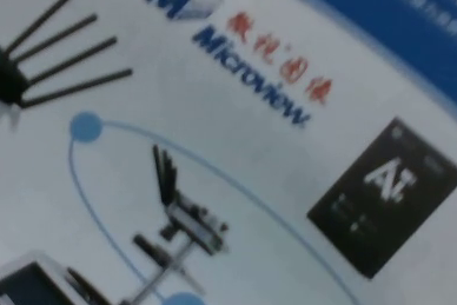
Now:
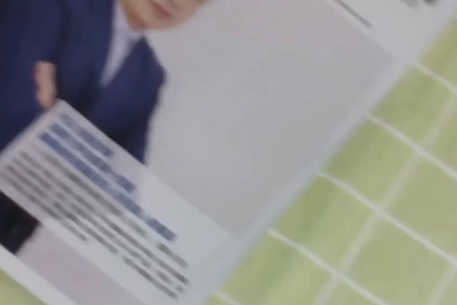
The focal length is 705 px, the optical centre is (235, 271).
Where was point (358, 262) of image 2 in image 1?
out of view
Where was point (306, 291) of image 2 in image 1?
out of view
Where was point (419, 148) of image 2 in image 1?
out of view
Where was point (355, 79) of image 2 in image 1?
out of view
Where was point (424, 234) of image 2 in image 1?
out of view
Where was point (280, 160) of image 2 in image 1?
out of view
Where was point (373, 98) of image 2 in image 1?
out of view
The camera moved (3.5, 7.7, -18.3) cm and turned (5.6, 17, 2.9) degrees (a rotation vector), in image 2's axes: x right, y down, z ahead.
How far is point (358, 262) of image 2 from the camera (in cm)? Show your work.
Same point in image 1: out of view, so can't triangulate
Depth by eye: about 34.5 cm
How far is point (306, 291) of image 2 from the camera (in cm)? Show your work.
Same point in image 1: out of view, so can't triangulate
Depth by eye: about 33.6 cm
